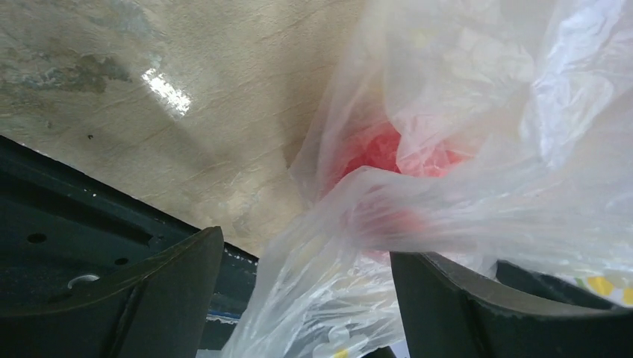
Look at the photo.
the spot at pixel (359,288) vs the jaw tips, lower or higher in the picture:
lower
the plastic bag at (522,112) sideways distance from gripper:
right by 124 mm
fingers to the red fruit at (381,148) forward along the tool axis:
47 mm
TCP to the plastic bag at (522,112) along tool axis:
70 mm
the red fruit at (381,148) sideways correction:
right by 40 mm
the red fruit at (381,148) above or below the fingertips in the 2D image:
above
